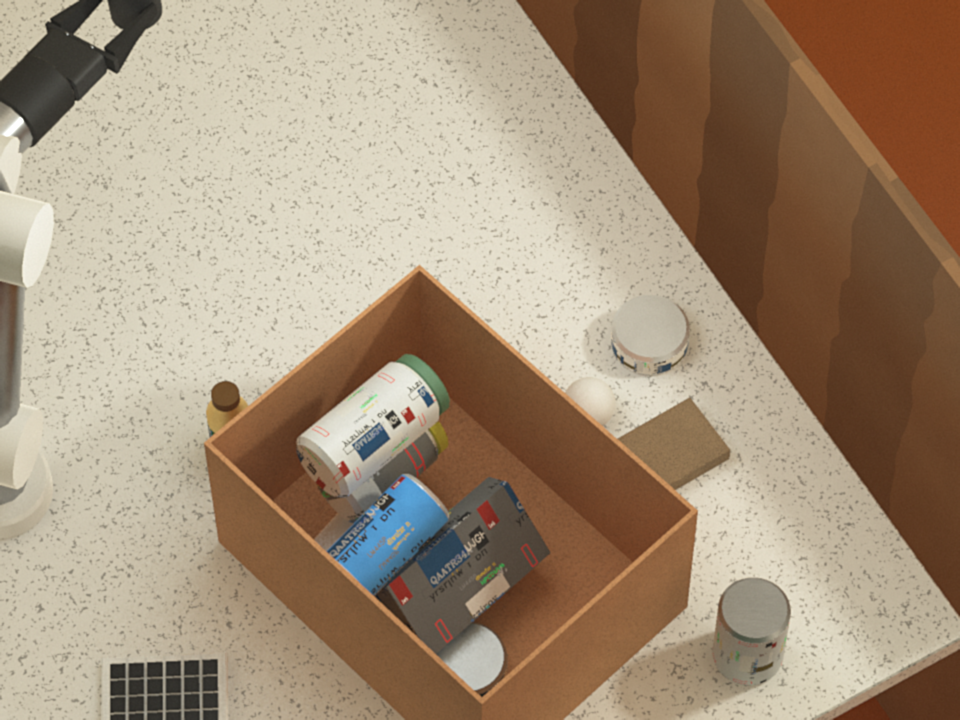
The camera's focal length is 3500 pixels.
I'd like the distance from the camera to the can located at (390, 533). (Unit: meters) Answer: 3.52 meters
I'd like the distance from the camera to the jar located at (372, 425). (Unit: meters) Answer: 3.52 meters
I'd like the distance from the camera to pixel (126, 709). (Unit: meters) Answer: 3.60 meters
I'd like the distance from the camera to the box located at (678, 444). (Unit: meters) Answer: 3.74 meters
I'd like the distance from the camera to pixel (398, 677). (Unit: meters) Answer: 3.53 meters
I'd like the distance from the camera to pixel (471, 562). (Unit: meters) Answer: 3.59 meters
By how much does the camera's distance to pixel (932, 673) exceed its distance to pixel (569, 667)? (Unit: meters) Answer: 0.66 meters
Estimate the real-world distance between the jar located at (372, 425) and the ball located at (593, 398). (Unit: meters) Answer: 0.31 meters
